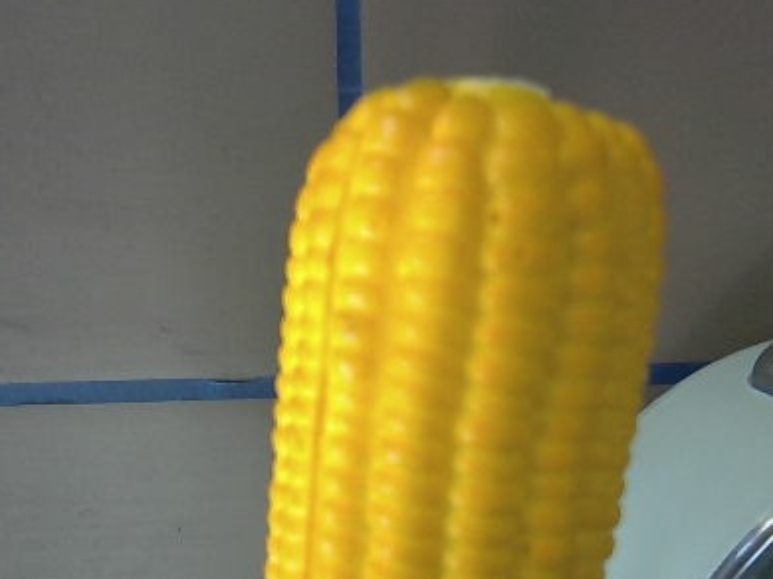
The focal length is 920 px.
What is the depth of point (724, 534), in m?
0.292
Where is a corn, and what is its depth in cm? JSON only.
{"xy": [474, 266], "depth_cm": 10.2}
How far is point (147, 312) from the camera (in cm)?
38.6
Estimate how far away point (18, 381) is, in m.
0.391
